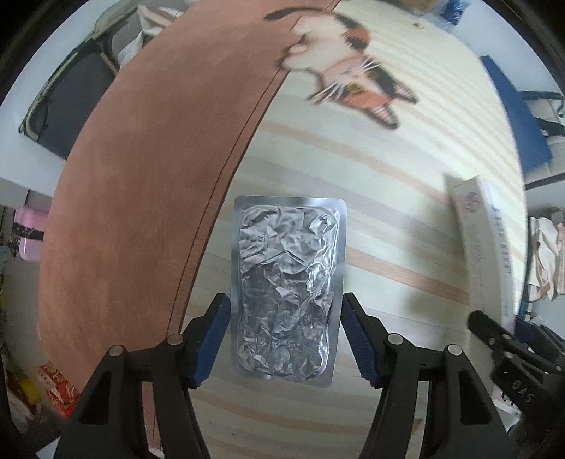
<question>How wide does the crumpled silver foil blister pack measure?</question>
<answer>about 2.8 in</answer>
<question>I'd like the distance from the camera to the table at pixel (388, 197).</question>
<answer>about 7.7 in</answer>
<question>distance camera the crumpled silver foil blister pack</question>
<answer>about 5.1 in</answer>
